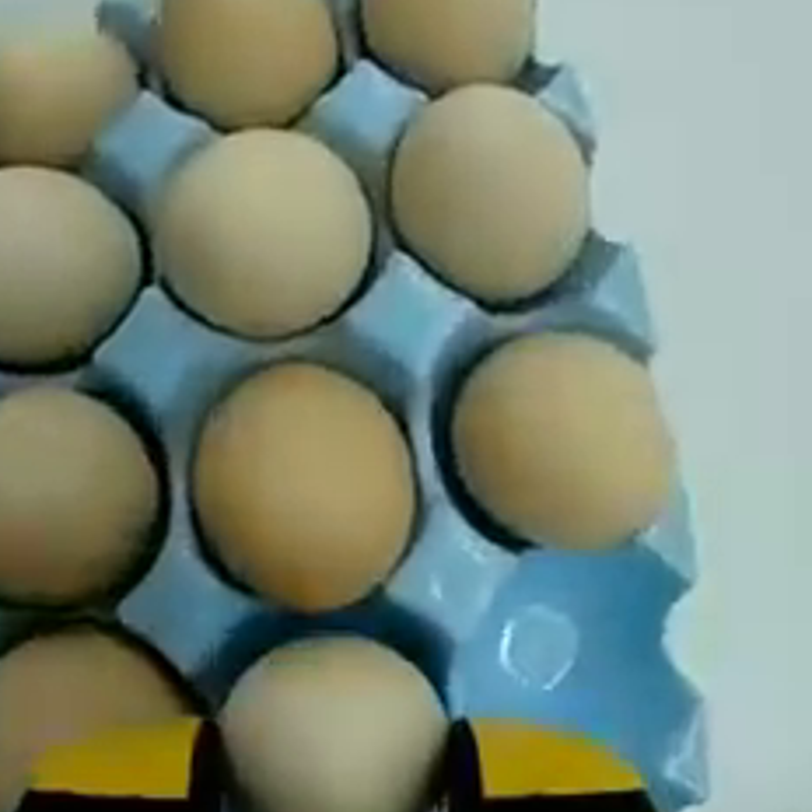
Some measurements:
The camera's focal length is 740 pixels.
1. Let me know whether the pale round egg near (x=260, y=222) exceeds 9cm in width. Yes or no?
no
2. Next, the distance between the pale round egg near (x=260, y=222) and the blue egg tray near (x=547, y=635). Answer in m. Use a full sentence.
The distance separating the pale round egg near (x=260, y=222) and the blue egg tray near (x=547, y=635) is roughly 0.099m.
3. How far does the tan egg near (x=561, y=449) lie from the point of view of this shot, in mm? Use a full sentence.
From the viewpoint of this photo, the tan egg near (x=561, y=449) is 122mm away.
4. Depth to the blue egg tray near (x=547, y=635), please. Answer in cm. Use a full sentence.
The camera sees the blue egg tray near (x=547, y=635) at a depth of 14.0cm.
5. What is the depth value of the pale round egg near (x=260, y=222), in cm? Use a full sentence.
The camera sees the pale round egg near (x=260, y=222) at a depth of 12.8cm.
